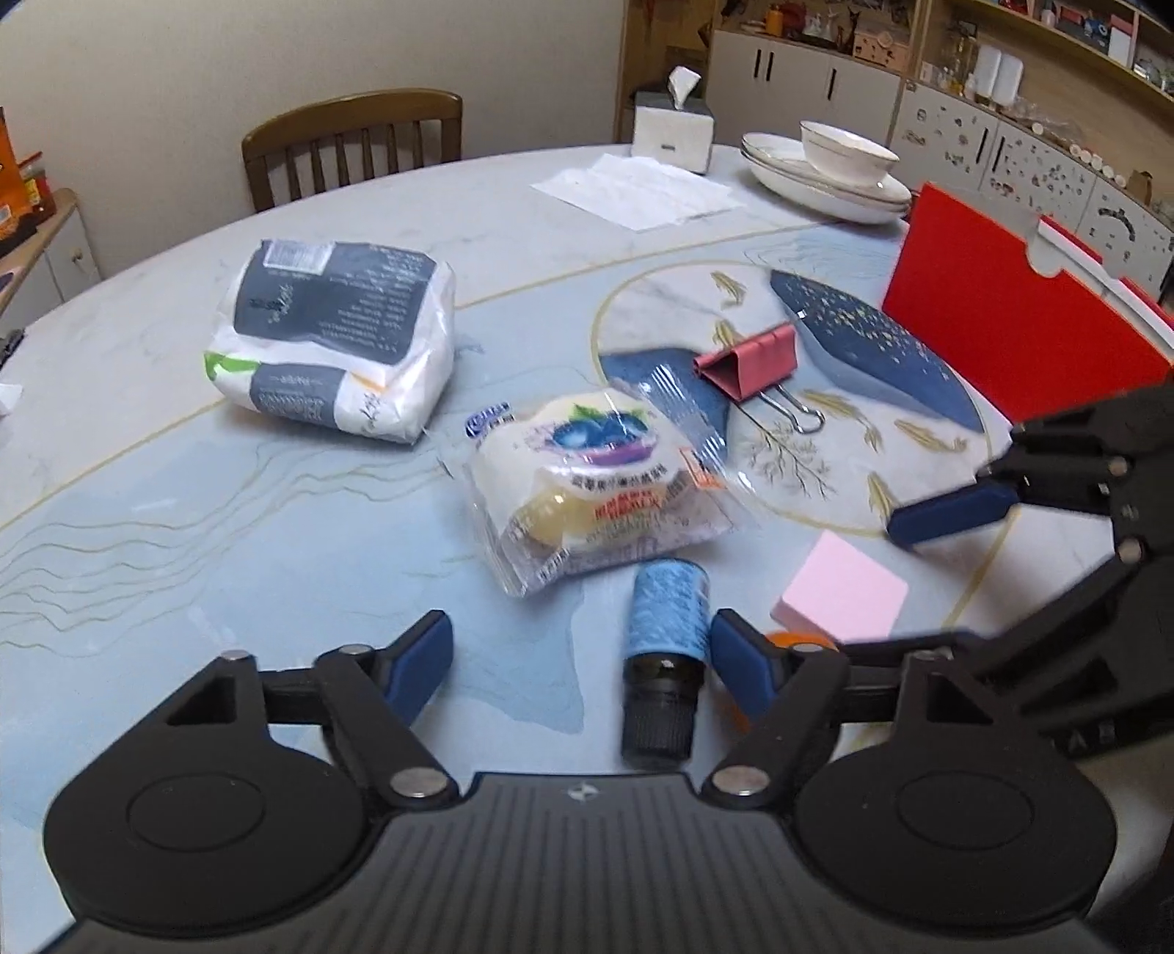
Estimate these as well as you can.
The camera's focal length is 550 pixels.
Which piece, right or left, would the wrapped blueberry bun land in if the picture were sliced top to bottom at a point between the white-and-grey packet at (334, 338) and the wrapped blueberry bun?

Right.

Is it true or false that the white-and-grey packet at (334, 338) lies on the side of the wrapped blueberry bun opposite the right?

True.

